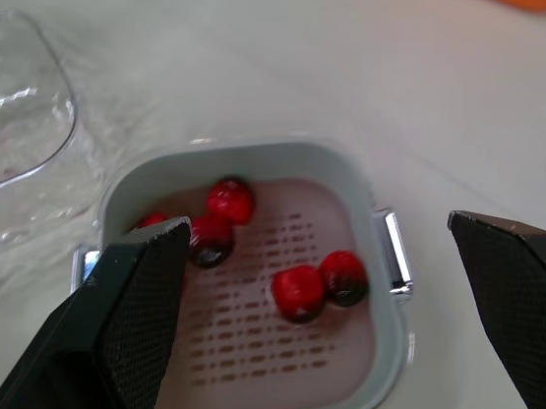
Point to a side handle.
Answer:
(397, 262)

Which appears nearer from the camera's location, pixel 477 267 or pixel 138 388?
pixel 138 388

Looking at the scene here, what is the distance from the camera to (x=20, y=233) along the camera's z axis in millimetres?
289

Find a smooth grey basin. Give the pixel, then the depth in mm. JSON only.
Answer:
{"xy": [267, 146], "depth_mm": 238}

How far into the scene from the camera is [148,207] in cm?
23.3

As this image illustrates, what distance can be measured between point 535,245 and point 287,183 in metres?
0.20

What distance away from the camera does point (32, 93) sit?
35.1 cm

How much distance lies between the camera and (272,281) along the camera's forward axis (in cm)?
22.4

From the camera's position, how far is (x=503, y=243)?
0.07 meters

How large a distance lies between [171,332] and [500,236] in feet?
0.24

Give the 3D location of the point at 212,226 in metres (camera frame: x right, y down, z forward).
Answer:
(-0.036, 0.013, 0.230)

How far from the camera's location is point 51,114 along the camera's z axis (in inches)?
13.42

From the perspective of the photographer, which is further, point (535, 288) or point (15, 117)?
point (15, 117)

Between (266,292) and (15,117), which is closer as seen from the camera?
(266,292)

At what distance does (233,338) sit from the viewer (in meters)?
0.23

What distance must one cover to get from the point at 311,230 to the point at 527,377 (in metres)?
0.19

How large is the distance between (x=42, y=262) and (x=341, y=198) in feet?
0.71

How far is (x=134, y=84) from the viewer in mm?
357

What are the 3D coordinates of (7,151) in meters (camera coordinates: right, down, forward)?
(-0.220, -0.044, 0.324)
